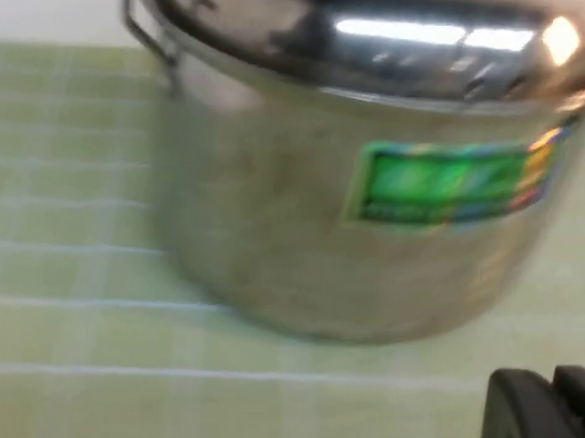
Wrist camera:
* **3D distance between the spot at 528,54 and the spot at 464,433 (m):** 0.16
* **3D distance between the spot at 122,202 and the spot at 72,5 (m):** 0.24
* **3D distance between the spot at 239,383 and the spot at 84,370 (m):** 0.07
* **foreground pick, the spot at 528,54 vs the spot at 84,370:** spot at 528,54
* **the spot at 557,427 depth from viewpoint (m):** 0.09
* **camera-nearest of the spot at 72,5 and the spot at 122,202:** spot at 122,202
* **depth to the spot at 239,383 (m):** 0.33
